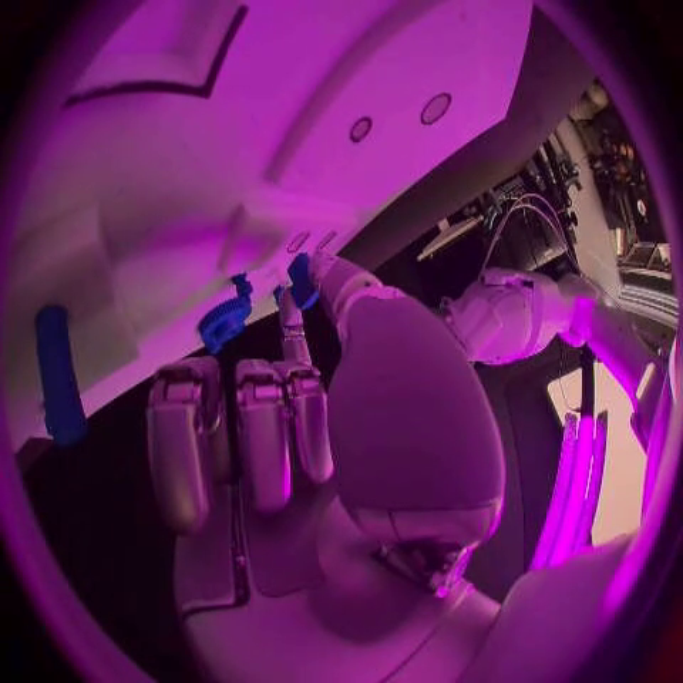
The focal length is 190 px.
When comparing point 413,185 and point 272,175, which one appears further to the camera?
point 413,185

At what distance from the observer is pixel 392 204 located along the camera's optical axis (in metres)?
0.196

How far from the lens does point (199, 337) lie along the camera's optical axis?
197 millimetres

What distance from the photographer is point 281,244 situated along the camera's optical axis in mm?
132

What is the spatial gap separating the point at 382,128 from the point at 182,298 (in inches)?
6.01

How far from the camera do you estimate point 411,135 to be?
88mm

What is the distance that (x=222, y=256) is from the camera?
0.107 m

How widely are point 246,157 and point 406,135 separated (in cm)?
9.1

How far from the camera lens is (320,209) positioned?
0.122m

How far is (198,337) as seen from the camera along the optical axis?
19.4cm

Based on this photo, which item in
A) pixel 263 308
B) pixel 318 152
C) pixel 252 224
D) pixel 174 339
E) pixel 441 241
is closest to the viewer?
pixel 318 152

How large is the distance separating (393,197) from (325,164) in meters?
0.117

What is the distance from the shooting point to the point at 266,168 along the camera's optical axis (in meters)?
0.073

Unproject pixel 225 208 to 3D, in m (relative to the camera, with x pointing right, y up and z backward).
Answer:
(-0.055, 0.052, -0.078)

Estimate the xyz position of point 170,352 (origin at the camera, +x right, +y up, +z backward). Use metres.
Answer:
(-0.184, -0.011, -0.166)

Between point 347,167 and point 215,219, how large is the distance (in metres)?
0.075

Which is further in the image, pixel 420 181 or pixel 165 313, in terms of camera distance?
pixel 420 181

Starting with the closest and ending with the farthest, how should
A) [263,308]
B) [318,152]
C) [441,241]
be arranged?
[318,152]
[263,308]
[441,241]

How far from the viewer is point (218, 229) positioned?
0.087 meters

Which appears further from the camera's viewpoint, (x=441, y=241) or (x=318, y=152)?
(x=441, y=241)

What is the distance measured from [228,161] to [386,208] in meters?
0.188

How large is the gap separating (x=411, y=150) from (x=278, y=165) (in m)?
0.095

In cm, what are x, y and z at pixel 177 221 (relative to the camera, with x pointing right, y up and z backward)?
(-7.1, 4.2, -6.2)
